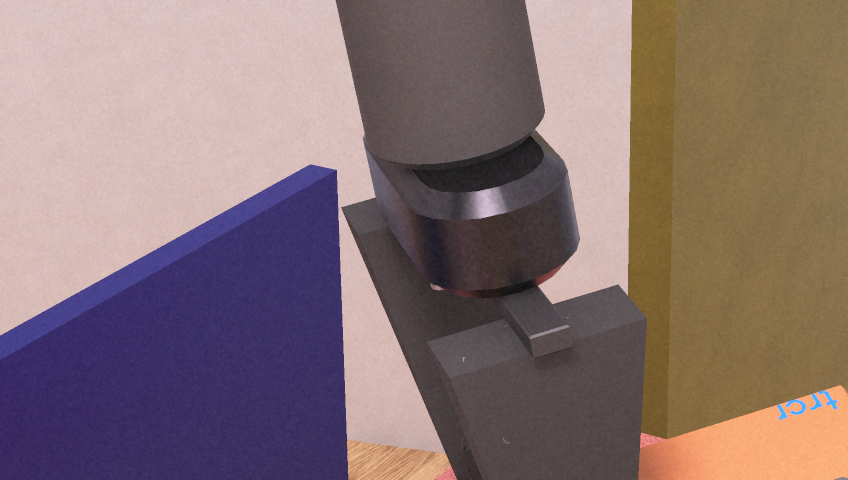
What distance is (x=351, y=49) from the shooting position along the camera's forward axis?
1.817 ft

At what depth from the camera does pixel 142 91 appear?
3.053m

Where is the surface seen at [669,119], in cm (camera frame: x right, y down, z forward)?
(16.8, -8.3, 162.8)

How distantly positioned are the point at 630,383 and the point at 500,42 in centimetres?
8.5

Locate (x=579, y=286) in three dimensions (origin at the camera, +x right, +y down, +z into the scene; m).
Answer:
(0.194, 0.058, 2.955)

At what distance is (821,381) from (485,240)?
57.91 inches

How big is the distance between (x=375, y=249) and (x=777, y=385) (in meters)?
1.311

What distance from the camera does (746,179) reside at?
69.08 inches

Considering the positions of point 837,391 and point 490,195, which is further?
point 837,391

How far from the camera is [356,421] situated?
10.295 feet

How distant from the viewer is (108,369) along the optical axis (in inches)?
51.35

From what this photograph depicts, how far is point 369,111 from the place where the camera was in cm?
55.8

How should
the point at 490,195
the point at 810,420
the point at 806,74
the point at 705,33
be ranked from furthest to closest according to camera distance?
the point at 806,74 > the point at 705,33 > the point at 810,420 > the point at 490,195

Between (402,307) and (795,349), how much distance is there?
1.321 m

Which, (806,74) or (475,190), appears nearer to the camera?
(475,190)

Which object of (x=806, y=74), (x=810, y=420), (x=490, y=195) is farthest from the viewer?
(x=806, y=74)

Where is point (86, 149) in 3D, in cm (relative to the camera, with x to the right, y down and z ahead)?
(-44.3, -11.9, 311.4)

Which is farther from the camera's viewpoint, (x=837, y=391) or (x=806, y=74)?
(x=806, y=74)

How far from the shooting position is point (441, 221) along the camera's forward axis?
1.784ft

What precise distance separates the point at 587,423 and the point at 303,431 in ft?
3.102

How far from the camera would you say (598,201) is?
2.903 m

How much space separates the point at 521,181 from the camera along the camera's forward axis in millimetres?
544

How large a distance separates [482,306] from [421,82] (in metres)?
0.103
